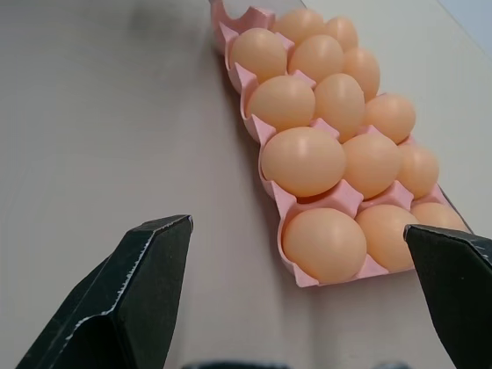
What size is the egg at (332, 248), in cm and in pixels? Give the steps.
Physical size ≈ 4.2 cm
Edge pixels: (291, 220), (360, 267)
Size in the image = sqrt((360 - 291)^2 + (267 - 220)^2) = 83 px
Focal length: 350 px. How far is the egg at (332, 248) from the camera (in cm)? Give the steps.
Depth = focal length * physical size / size in the image = 350 * 4.2 / 83 = 17.7 cm
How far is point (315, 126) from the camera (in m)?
0.22
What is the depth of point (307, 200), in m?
0.19
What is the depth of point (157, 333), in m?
0.07
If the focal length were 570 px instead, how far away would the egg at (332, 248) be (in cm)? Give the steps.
Depth = focal length * physical size / size in the image = 570 * 4.2 / 83 = 28.8 cm
